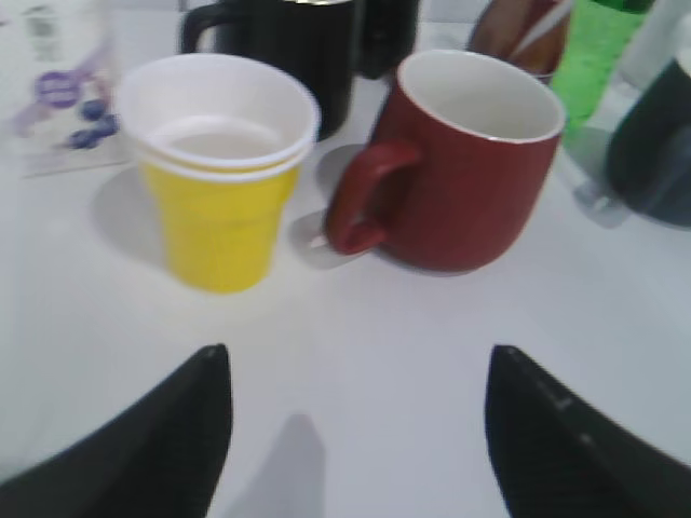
Report the point-to-point distance between the point at x=540, y=103 and the yellow cup near x=218, y=174. (in centimeters) Approximately 16.2 cm.
Report the point-to-point distance between the point at x=301, y=70 and the point at x=248, y=131. (in centimeters) Approximately 8.5 cm.
Report the point-to-point distance between the point at x=106, y=254 and the point at x=245, y=291. (in centimeters) Approximately 6.5 cm.
